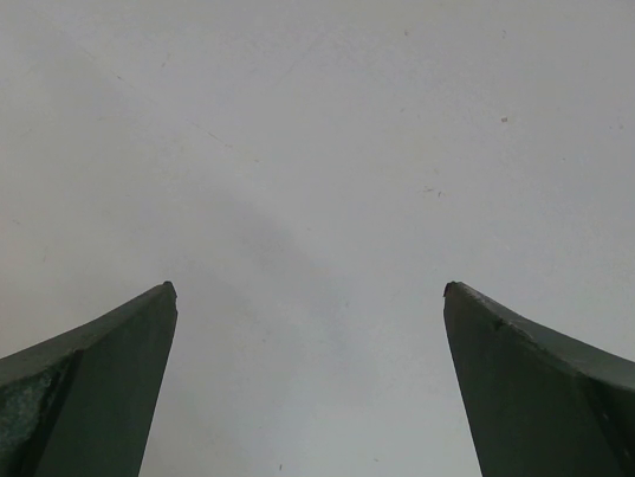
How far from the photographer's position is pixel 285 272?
278 mm

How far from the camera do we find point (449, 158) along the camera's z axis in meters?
0.295

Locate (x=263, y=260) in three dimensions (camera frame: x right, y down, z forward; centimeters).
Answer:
(-3.3, 1.4, 27.8)

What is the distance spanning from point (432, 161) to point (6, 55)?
0.274 m

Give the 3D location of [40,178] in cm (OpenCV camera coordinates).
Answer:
(-16.7, -3.6, 27.5)

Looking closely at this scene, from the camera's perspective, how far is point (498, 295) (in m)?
0.286

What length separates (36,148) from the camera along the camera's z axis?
27.7 centimetres

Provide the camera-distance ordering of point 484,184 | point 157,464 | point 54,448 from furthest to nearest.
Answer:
1. point 484,184
2. point 157,464
3. point 54,448

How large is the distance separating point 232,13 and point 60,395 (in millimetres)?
276

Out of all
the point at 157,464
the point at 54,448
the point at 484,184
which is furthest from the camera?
the point at 484,184

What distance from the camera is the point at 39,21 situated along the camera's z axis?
288mm

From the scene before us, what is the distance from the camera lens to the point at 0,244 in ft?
0.880

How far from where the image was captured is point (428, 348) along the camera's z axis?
279 millimetres

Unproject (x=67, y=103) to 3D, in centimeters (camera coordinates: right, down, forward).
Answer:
(-15.4, -8.3, 28.2)

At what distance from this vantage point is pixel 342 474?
266mm

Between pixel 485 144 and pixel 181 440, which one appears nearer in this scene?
pixel 181 440

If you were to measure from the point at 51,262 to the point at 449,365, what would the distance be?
0.804 feet

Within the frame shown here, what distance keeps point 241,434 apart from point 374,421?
3.05 inches

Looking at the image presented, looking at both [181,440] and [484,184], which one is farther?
[484,184]

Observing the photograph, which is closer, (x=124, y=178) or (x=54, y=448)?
(x=54, y=448)

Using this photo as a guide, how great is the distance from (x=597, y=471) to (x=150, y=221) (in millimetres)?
255

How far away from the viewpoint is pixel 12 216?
10.66 inches

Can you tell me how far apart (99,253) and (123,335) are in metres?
0.183
